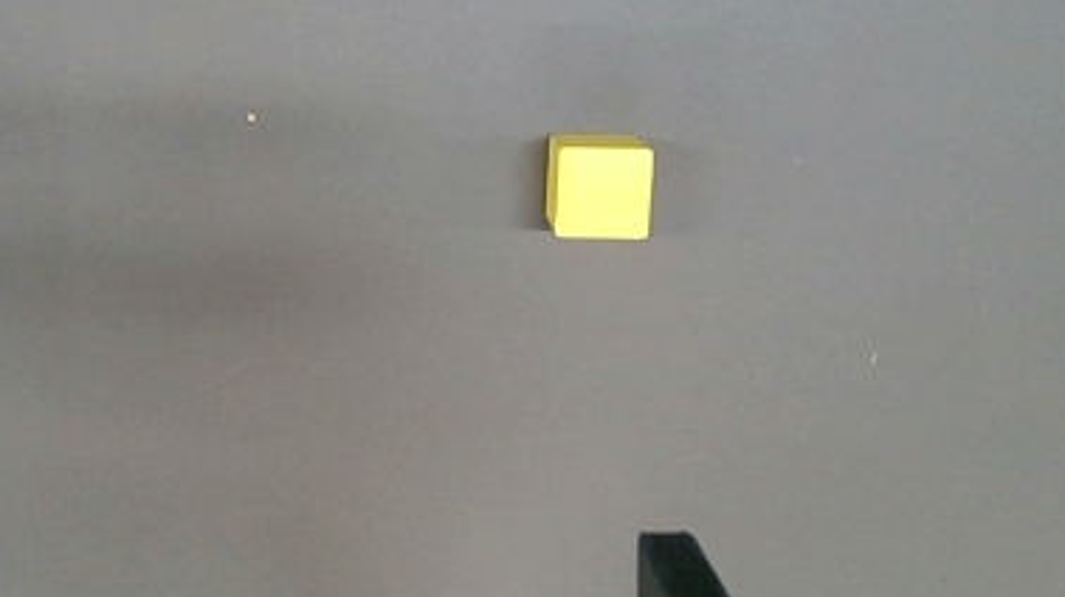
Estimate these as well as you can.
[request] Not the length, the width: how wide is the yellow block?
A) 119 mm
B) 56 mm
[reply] B)
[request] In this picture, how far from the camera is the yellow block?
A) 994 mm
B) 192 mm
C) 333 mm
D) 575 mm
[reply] D)
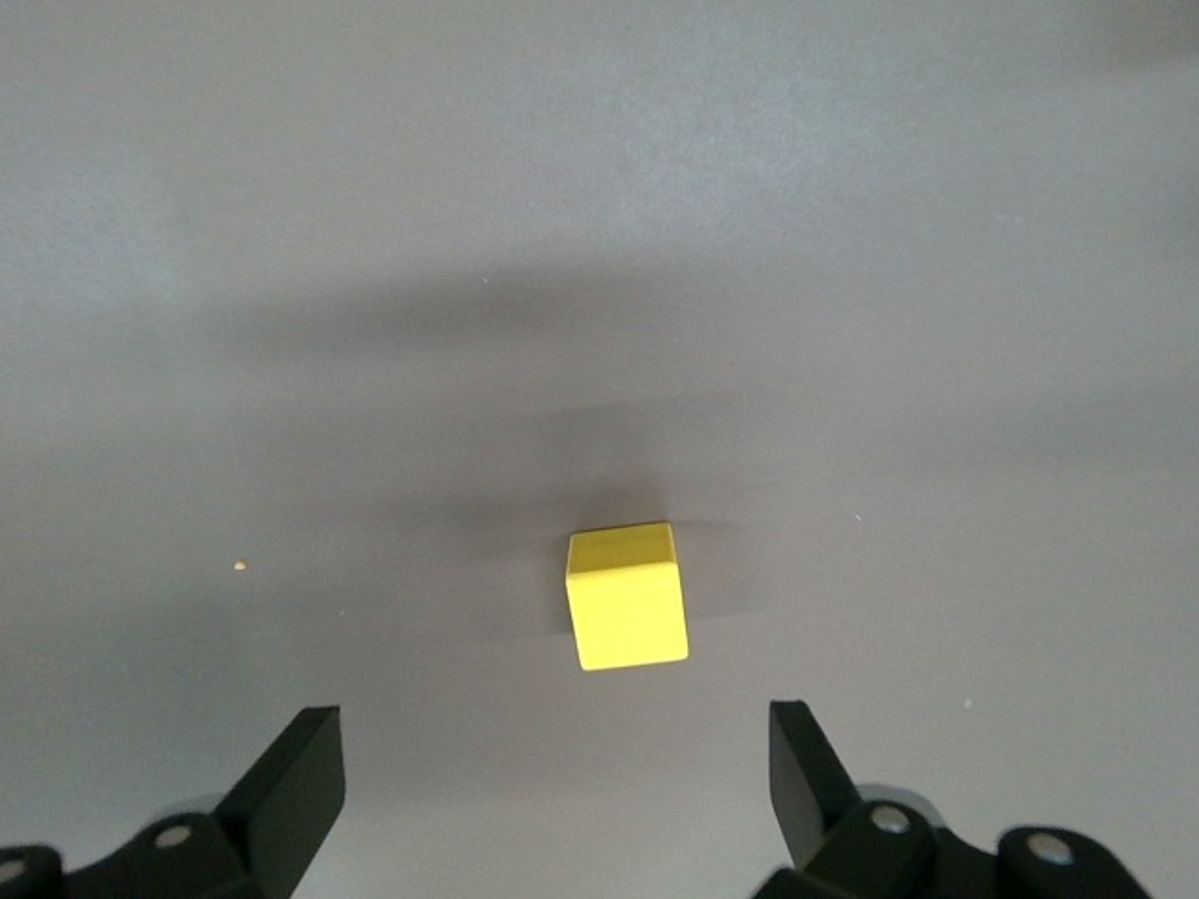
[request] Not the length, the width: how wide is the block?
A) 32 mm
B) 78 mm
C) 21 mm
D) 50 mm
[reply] D)
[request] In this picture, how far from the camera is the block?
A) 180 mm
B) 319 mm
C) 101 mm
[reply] B)
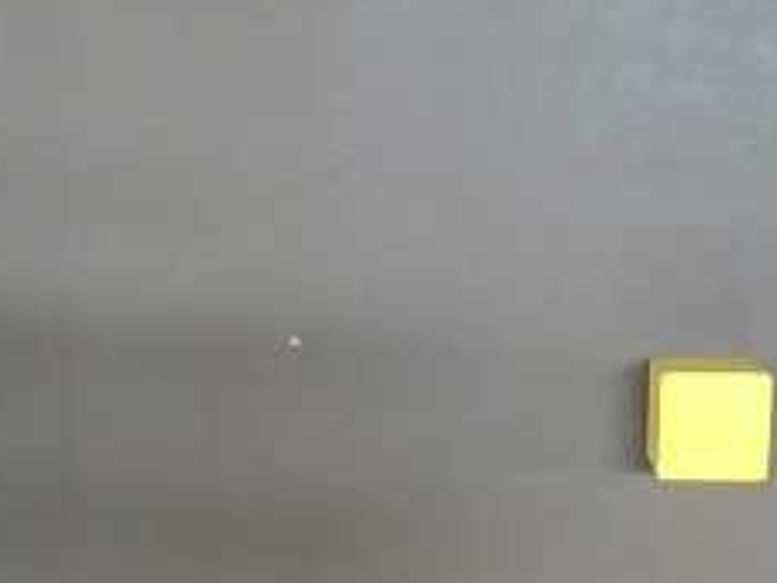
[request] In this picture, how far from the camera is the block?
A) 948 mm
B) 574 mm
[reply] B)
